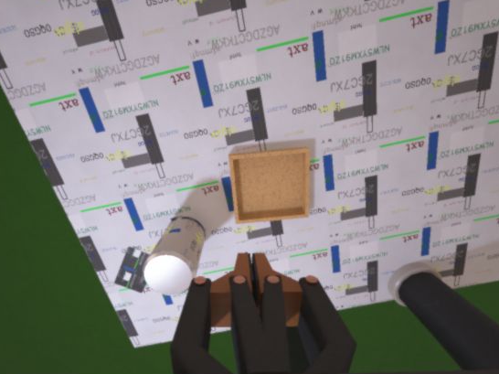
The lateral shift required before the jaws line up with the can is 7.7 cm to the left.
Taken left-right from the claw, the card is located 19.1 cm to the left.
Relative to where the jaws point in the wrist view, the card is 19.3 cm down.
